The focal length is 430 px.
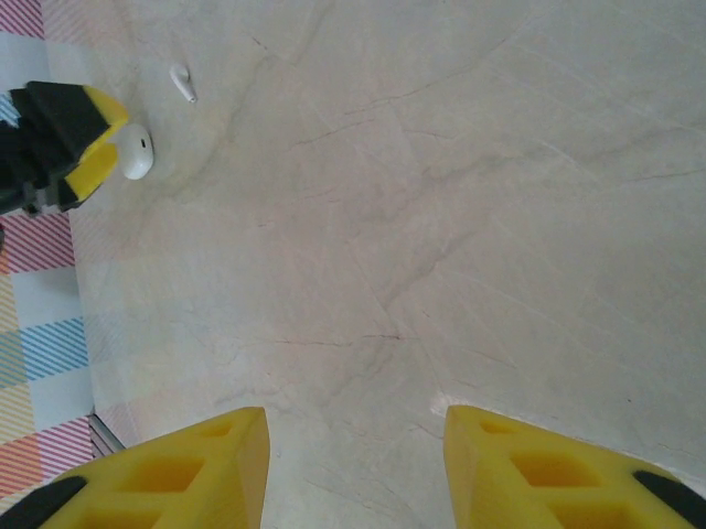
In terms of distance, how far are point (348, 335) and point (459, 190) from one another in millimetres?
107

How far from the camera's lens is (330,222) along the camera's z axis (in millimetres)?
246

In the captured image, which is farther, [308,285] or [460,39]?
[308,285]

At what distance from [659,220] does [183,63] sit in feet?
1.110

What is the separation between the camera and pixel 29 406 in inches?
26.93

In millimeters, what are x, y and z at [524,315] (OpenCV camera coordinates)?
(71, 20, 174)

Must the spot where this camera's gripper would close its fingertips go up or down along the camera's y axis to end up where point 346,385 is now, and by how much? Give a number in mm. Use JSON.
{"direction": "down", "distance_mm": 35}

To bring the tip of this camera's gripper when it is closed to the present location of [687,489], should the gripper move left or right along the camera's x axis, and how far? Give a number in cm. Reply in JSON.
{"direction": "right", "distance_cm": 4.5}

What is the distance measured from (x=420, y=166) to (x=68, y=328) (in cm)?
73.1

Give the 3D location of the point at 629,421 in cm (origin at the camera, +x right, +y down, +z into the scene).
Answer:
(10.0, 5.5, 15.2)

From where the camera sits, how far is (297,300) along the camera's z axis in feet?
0.914

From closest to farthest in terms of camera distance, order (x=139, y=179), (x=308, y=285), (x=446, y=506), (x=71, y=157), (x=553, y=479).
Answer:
(x=553, y=479)
(x=446, y=506)
(x=308, y=285)
(x=71, y=157)
(x=139, y=179)

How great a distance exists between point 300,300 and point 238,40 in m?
0.176

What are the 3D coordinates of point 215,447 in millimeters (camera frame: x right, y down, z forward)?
(-22, 31, 72)

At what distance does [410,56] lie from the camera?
194 mm

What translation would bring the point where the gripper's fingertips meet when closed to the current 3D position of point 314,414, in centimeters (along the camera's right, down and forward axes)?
(-2.3, 6.2, 18.9)

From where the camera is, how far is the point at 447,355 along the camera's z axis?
7.99 inches

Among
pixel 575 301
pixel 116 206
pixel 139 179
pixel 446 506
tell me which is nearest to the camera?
pixel 575 301

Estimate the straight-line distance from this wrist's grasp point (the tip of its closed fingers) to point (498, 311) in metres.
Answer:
0.110

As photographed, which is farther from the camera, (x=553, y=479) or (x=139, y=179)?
(x=139, y=179)

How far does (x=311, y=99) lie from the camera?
9.59 inches

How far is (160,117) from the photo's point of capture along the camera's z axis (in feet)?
1.251

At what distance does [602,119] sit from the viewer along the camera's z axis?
0.145 m

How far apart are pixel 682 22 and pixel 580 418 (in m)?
0.136

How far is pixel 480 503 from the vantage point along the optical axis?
0.068 meters

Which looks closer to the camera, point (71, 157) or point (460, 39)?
point (460, 39)

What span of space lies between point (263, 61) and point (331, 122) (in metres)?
0.075
